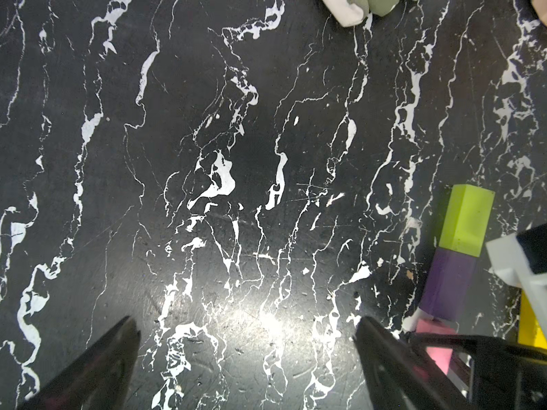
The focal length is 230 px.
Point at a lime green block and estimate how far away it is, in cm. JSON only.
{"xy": [471, 200], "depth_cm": 21.5}
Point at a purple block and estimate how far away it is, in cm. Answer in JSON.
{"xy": [453, 265], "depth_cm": 21.5}
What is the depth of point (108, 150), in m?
0.209
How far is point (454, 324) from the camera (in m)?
0.233
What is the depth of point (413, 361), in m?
0.068
